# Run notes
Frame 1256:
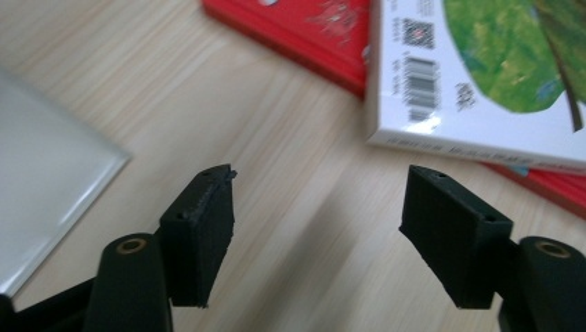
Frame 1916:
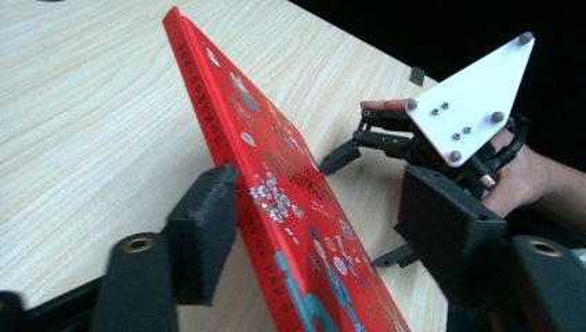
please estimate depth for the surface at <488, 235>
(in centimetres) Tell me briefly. About 6.7 cm from the camera.
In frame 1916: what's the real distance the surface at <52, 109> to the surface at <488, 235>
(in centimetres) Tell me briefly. Straight line: 31.4 cm.
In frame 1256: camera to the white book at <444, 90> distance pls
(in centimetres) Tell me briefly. 12.7 cm from the camera.
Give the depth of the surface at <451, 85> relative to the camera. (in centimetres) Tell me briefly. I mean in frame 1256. Roughly 12.8 cm.
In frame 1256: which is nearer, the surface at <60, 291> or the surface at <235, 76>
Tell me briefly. The surface at <60, 291>.
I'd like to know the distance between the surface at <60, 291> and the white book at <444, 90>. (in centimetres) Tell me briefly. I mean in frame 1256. About 17.4 cm.
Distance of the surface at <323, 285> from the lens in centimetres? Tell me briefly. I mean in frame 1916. About 9.5 cm from the camera.
